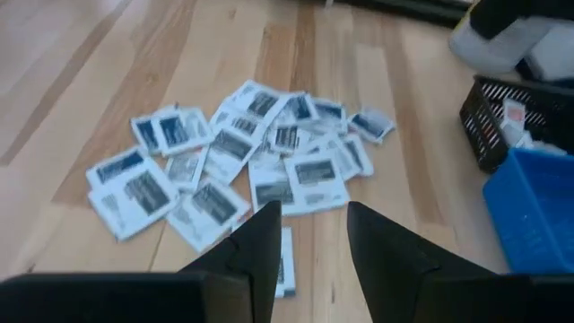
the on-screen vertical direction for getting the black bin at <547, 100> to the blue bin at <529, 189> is down
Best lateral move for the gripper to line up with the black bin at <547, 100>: right.
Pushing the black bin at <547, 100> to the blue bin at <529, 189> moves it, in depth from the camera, closer
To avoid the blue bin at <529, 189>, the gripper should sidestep left.
